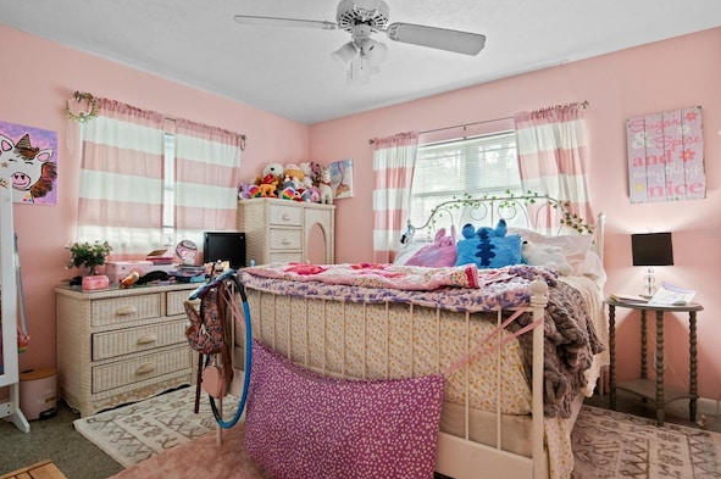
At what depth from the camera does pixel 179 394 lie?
111 inches

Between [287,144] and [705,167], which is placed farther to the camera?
[287,144]

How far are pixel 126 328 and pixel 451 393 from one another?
7.58 feet

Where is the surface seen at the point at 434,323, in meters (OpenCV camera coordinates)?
(0.25, 0.28, 1.34)

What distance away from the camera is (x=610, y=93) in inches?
118

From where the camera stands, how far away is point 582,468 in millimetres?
1918

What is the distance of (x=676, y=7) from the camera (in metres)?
2.42

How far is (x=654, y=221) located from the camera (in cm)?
284

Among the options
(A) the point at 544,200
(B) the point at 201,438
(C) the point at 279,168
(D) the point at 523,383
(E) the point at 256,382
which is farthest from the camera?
(C) the point at 279,168

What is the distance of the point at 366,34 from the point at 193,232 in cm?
238

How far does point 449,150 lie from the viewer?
382cm

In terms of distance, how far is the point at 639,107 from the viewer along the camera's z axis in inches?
114

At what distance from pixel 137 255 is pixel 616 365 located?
12.5ft

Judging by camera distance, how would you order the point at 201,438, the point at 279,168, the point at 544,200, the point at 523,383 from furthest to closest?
the point at 279,168 > the point at 544,200 > the point at 201,438 > the point at 523,383

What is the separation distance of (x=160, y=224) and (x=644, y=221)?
378 centimetres

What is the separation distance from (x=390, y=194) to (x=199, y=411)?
8.44 ft

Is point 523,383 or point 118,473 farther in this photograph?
point 118,473

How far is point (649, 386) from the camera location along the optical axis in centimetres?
266

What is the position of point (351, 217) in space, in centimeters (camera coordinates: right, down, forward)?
(-10, -26, 449)

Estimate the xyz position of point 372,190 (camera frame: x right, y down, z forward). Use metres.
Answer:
(0.13, -0.54, 4.30)

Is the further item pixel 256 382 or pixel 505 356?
pixel 256 382

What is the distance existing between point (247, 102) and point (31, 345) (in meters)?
2.77

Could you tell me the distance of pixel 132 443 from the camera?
212 cm
